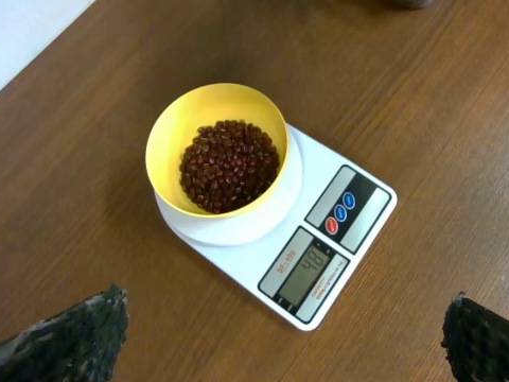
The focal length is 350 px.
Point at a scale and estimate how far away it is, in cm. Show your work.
Pixel: (312, 249)
Opposite edges: (228, 273), (316, 142)
Size in pixels = √((316 - 228)² + (273 - 142)²) = 158 px
Physical size ≈ 15.0 cm
Distance from the camera = focal length · physical size / size in pixels = 350 · 15.0 / 158 = 33.2 cm
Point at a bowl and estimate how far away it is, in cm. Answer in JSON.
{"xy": [223, 159], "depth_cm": 31.3}
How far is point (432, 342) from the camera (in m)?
0.295
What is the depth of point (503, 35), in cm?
38.6
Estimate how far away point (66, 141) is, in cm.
39.9
